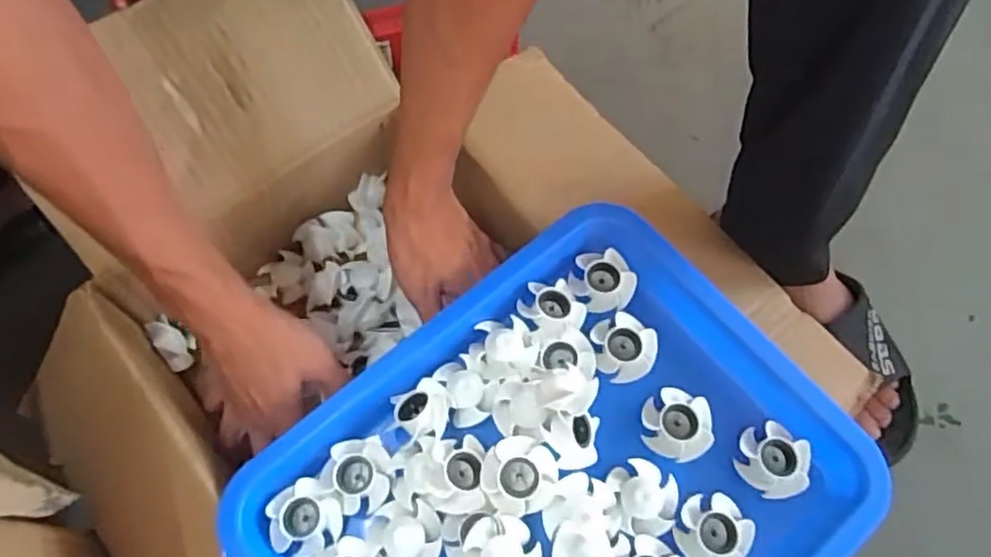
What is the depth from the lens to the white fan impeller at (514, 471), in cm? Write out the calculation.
Opposite edges: (519, 436), (519, 516)
Physical size across the view ≈ 4.8 cm
Size in the image = 516 − 436 = 80 px
Focal length ≈ 660 px
Depth = focal length × physical size / size in the image = 660 × 4.8 / 80 = 39.6 cm
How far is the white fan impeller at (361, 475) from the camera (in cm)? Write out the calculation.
Opposite edges: (356, 439), (356, 513)
Physical size across the view ≈ 4.6 cm
Size in the image = 513 − 439 = 74 px
Depth = focal length × physical size / size in the image = 660 × 4.6 / 74 = 41.0 cm
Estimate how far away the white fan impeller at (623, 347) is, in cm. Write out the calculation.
Opposite edges: (621, 311), (621, 383)
Physical size across the view ≈ 4.8 cm
Size in the image = 383 − 311 = 72 px
Depth = focal length × physical size / size in the image = 660 × 4.8 / 72 = 44.0 cm
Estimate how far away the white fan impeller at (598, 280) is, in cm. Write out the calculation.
Opposite edges: (567, 281), (637, 281)
Physical size across the view ≈ 4.8 cm
Size in the image = 637 − 567 = 70 px
Depth = focal length × physical size / size in the image = 660 × 4.8 / 70 = 45.3 cm
